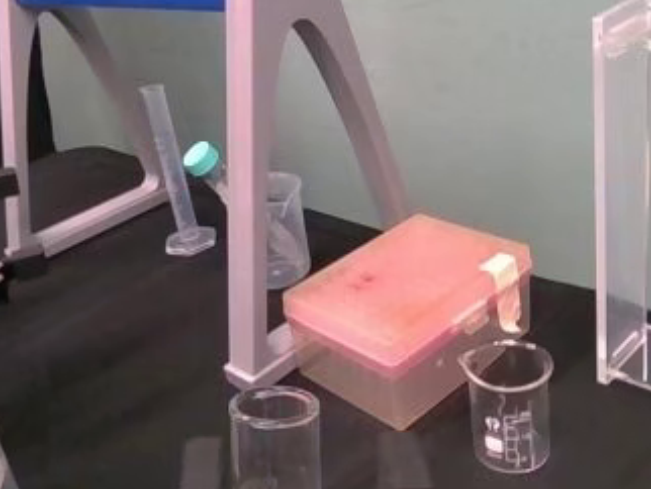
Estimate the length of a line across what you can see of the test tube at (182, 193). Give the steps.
Real size ≈ 11.5 cm
Opposite edges: (169, 110), (193, 254)
Size in the image = sqrt((193 - 169)^2 + (254 - 110)^2) = 146 px
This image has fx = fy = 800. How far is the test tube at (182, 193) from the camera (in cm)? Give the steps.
Distance = focal length * real size / size in the image = 800 * 11.5 / 146 = 63.0 cm
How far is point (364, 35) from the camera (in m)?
0.904
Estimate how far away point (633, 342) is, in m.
0.416
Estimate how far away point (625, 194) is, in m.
0.380
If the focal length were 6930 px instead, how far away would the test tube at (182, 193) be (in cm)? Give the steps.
Distance = focal length * real size / size in the image = 6930 * 11.5 / 146 = 545.9 cm
